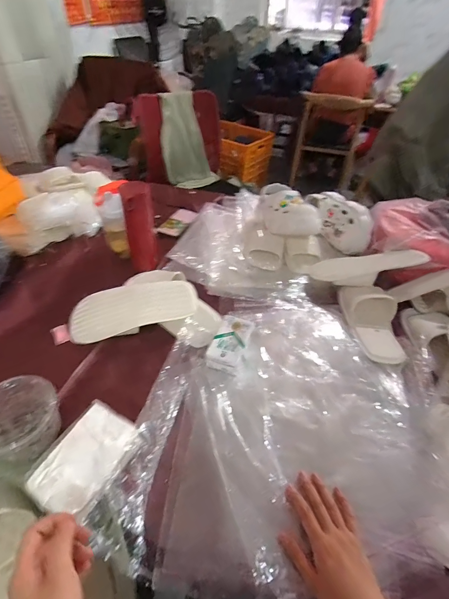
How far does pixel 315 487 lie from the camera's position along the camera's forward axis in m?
0.447

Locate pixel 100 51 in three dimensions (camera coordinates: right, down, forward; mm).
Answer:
(-845, -1682, 2113)

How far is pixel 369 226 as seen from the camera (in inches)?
31.48

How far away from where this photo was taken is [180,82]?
7.395 ft

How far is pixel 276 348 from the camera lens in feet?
2.017

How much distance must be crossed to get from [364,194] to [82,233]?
1161mm

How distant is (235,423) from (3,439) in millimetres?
353

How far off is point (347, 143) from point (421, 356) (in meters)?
1.711

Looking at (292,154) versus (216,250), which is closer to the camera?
(216,250)

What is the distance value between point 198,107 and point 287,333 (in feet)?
4.620

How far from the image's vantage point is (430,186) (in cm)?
130.0

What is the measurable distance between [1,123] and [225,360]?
1694 millimetres

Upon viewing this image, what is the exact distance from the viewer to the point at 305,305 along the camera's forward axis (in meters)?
0.702

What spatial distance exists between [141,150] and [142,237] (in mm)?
1029

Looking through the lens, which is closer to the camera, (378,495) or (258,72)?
(378,495)

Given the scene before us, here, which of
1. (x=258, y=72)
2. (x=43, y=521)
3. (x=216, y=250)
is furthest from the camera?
(x=258, y=72)

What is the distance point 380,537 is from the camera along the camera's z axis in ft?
1.367

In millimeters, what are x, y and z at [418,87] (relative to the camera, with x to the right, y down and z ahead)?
(726, -794, 1166)

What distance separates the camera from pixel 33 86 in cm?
150.7

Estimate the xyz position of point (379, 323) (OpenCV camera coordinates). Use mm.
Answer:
(333, 52, 667)

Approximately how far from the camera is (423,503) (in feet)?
1.446

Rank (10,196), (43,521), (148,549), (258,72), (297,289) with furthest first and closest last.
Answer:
1. (258,72)
2. (10,196)
3. (297,289)
4. (148,549)
5. (43,521)

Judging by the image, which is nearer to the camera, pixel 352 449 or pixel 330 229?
pixel 352 449
